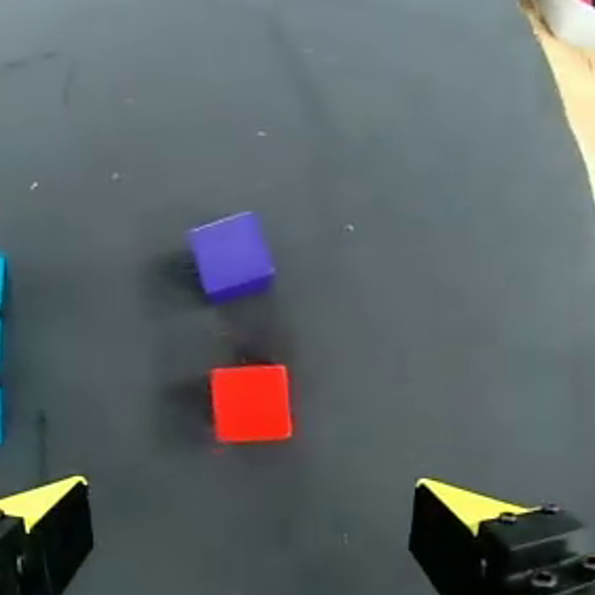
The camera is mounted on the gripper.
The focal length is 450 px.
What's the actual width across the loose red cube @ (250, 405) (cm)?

roughly 3.1 cm

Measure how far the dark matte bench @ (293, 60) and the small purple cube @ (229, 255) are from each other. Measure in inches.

roughly 5.7 in

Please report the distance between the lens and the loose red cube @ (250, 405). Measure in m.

roughly 0.176 m

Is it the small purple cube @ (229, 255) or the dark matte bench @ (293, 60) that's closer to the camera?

the small purple cube

